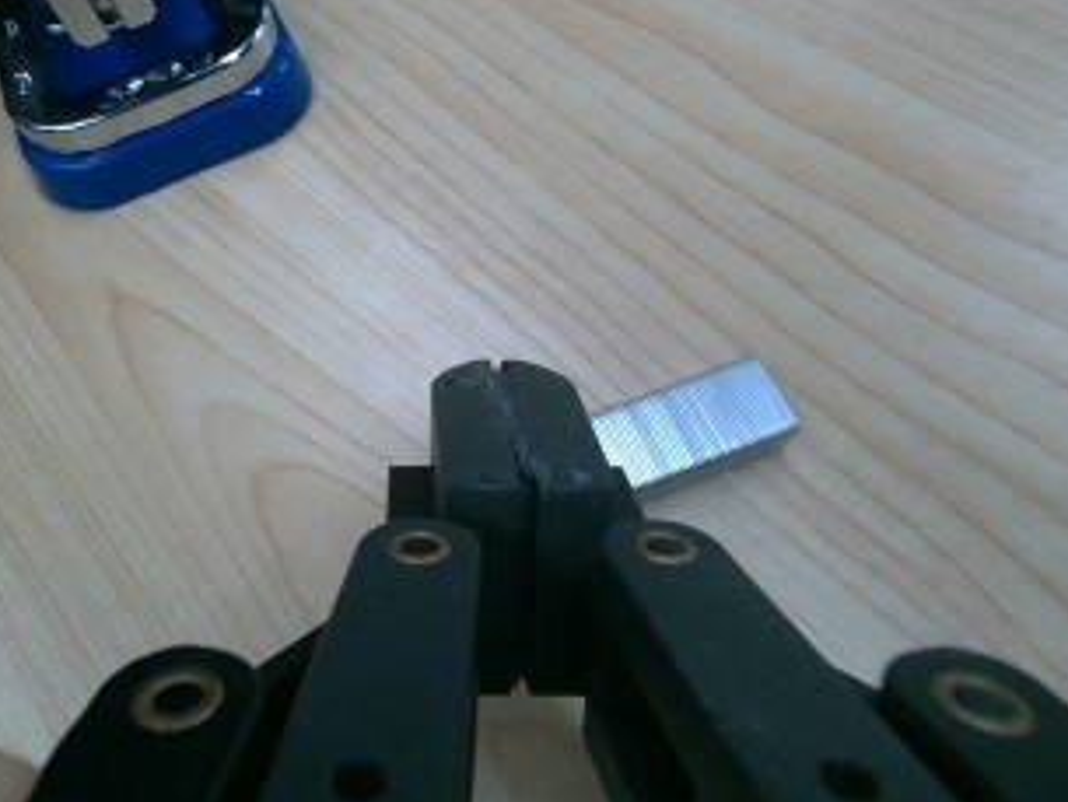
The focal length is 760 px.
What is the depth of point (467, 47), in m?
0.158
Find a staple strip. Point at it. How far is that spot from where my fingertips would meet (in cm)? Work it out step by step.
Where the fingertips would meet: pixel (496, 432), depth ≈ 11.2 cm
Staple strip: pixel (702, 422), depth ≈ 10.7 cm
Ahead = object depth − fingertip depth = 10.7 − 11.2 = -0.5 cm
Right of the fingertips ≈ 2.9 cm
Down from the fingertips ≈ -0.2 cm
Straight-line distance = √(ahead² + right² + down²) = √((-0.5)² + 2.9² + (-0.2)²) = 2.9 cm
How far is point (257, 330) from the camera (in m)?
0.131
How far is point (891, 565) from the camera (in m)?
0.102
